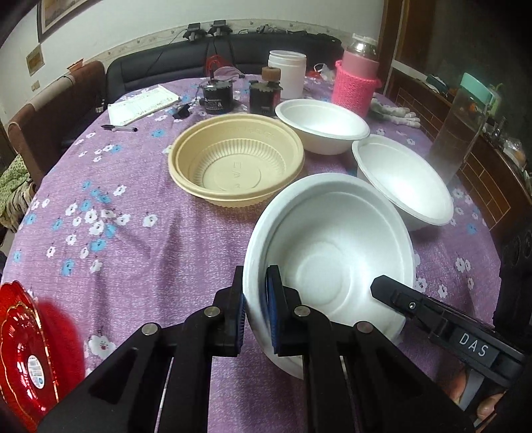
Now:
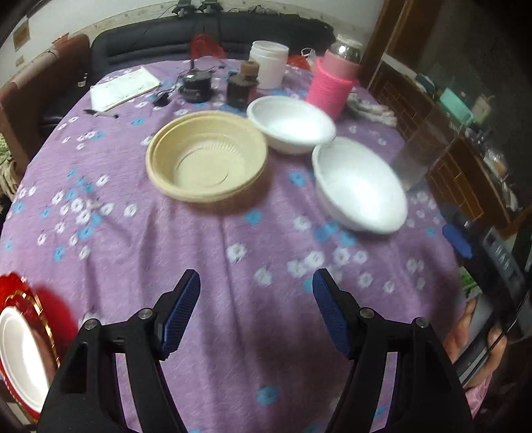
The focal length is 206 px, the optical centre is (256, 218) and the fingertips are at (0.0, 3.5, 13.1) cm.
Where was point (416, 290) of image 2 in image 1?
[468, 292]
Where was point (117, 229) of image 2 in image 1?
[134, 241]
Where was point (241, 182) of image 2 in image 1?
[278, 181]
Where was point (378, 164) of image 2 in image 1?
[415, 159]
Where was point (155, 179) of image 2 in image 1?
[179, 184]
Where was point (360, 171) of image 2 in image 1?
[399, 166]
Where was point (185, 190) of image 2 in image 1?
[214, 192]
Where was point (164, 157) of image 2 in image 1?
[189, 162]
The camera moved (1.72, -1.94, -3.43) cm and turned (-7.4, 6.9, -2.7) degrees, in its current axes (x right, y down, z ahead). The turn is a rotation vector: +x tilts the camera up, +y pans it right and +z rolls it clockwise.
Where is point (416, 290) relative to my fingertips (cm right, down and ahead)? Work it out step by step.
In image 1: (468, 292)
Lens distortion: too large to triangulate
Estimated depth ≈ 22.1 cm
Right of the camera ≈ 23.9 cm
Down from the camera ≈ 10.7 cm
Offset = (right, down, depth) − fingertips = (23.9, 10.7, 22.1) − (0.0, 3.5, 13.1) = (23.9, 7.2, 9.0) cm
Between the fingers? no
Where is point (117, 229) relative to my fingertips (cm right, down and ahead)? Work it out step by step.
In image 1: (134, 241)
Lens distortion: large, but it has little effect on this depth
With the camera's turn undone = (134, 241) rotated by (7.4, -6.9, 2.7) degrees = (98, 208)
Parallax in y = 208 − 229 = -21 px
Pixels from centre = 208 − 218 = -10 px
Depth = (focal length × move down − pixels from centre × move ahead) ÷ parallax = (206 × (-1.94) − (-10) × (-3.43)) ÷ (-21) = (-399.64 − 34.3) ÷ (-21) = -433.94 ÷ (-21) = 20.7 cm
Right of the camera ≈ -16.8 cm
Down from the camera ≈ 1.4 cm
Offset = (right, down, depth) − fingertips = (-16.8, 1.4, 20.7) − (0.0, 3.5, 13.1) = (-16.8, -2.1, 7.6) cm
Between the fingers? no
